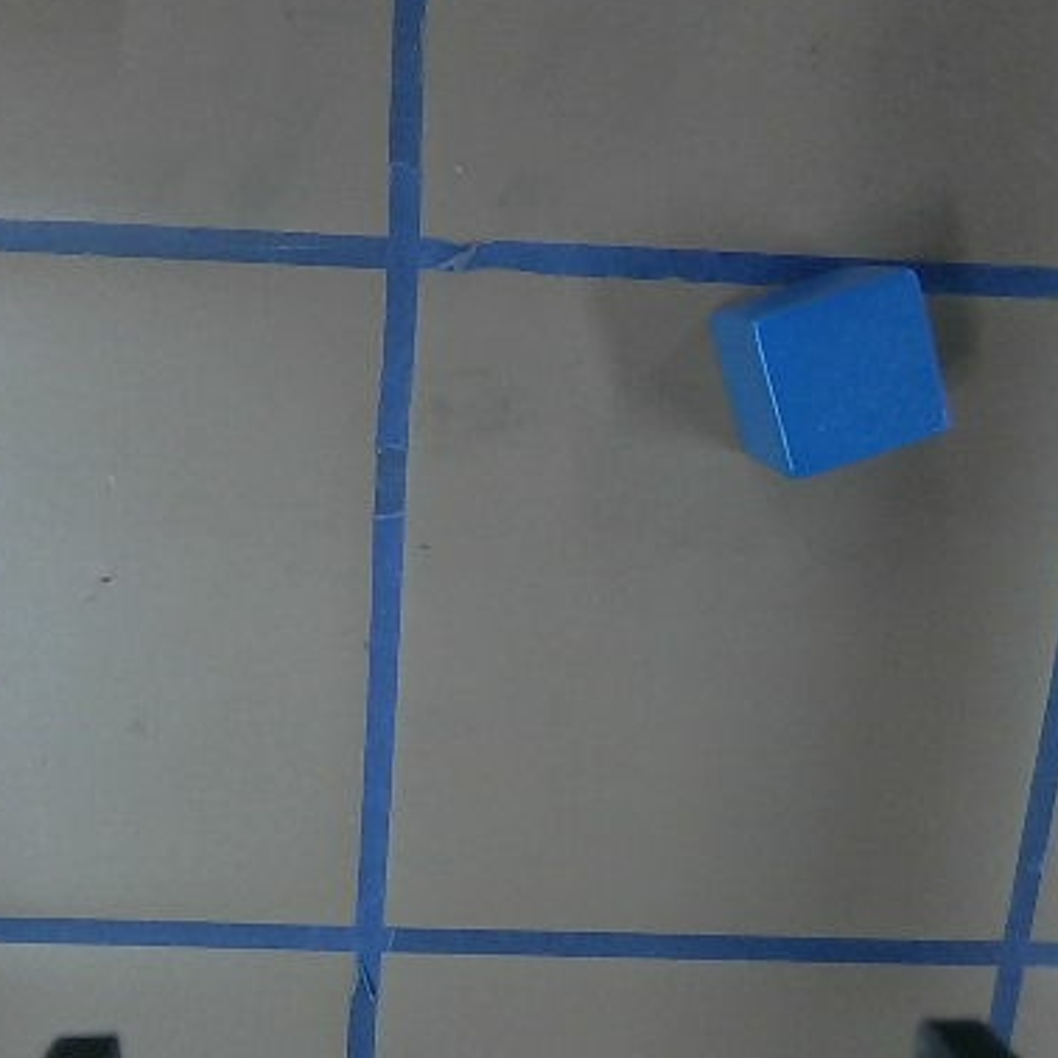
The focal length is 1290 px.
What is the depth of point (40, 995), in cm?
46.9
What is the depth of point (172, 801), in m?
0.453
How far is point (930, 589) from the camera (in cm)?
44.4
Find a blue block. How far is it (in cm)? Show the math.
Position in the image: (829, 362)
Edge pixels: (730, 401), (932, 341)
Span in pixels = √((932 - 730)² + (401 - 341)²) = 211 px
True span ≈ 6.2 cm
Depth = focal length · true span / span in pixels = 1290 · 6.2 / 211 = 37.9 cm
